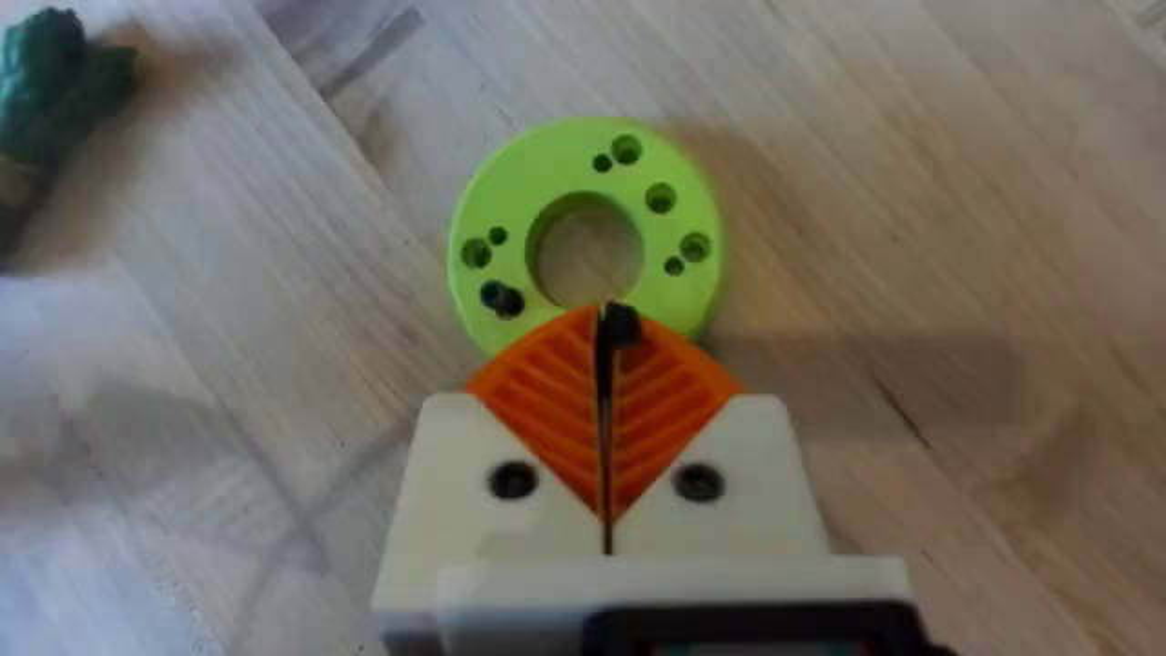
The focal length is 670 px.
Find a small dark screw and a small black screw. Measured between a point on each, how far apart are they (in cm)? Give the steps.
Small dark screw: pixel (500, 294), depth ≈ 21.7 cm
Small black screw: pixel (698, 481), depth ≈ 15.5 cm
Gap in the image plane ≈ 7.1 cm
Depth gap = 21.7 − 15.5 = 6.2 cm
Total distance = √(gap in the image plane² + depth gap²) = √(7.1² + 6.2²) = 9.4 cm
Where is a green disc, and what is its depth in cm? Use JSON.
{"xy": [580, 157], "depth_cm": 22.6}
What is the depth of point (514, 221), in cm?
22.4
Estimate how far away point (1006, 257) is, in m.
0.235
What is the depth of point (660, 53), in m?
0.252
